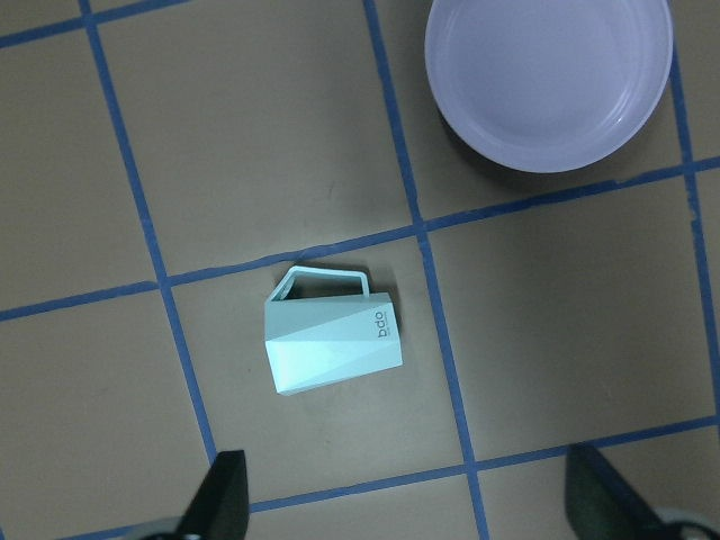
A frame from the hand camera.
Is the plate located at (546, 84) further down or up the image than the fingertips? up
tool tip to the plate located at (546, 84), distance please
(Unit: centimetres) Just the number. 38.7
